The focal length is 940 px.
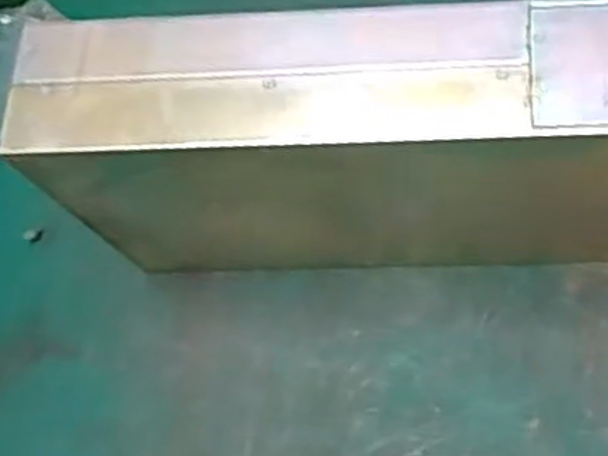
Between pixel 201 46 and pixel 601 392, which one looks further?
pixel 601 392

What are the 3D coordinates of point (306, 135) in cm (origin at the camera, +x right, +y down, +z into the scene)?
(0.2, -4.8, 49.5)

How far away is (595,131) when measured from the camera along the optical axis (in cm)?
45.8

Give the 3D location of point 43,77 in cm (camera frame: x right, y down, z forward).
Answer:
(-14.2, -8.4, 54.5)

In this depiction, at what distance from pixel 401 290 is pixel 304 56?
22.0 centimetres

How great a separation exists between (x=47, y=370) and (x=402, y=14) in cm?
37.9

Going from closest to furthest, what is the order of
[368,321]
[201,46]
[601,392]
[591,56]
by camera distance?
[591,56]
[201,46]
[601,392]
[368,321]

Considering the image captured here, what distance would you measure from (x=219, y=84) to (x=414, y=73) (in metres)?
0.106

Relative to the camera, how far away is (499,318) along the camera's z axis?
642 mm

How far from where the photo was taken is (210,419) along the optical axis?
669 millimetres

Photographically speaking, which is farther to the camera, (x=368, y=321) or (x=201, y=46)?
(x=368, y=321)

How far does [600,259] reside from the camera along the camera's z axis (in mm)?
638

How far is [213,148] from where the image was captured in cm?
50.9

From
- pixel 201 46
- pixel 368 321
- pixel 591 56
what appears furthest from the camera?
pixel 368 321

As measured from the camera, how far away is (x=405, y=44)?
0.498m

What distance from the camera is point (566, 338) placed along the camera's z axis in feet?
2.047

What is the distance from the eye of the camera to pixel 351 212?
593 millimetres

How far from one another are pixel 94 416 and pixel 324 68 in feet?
1.057

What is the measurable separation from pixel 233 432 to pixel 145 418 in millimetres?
63

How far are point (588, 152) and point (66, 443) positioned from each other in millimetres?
416

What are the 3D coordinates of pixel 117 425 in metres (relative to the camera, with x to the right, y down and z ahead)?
(-0.125, 0.135, 0.683)

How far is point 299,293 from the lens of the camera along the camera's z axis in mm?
690

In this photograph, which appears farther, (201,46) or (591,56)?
(201,46)
